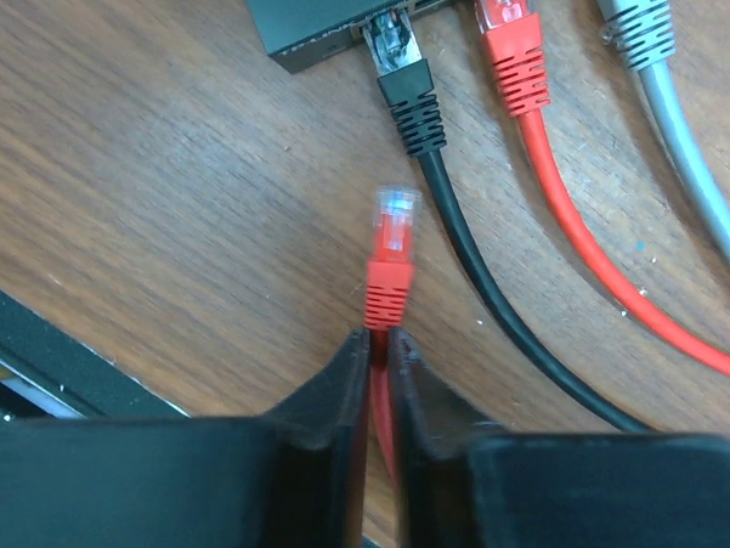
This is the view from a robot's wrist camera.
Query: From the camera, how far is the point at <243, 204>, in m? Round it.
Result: 0.14 m
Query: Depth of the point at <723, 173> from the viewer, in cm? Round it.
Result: 13 cm
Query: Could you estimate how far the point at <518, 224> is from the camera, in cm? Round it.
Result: 14 cm
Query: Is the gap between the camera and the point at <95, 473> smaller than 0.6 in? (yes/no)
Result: No
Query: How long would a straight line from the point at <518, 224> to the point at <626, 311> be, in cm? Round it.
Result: 4 cm
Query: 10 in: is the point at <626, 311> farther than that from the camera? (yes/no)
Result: No
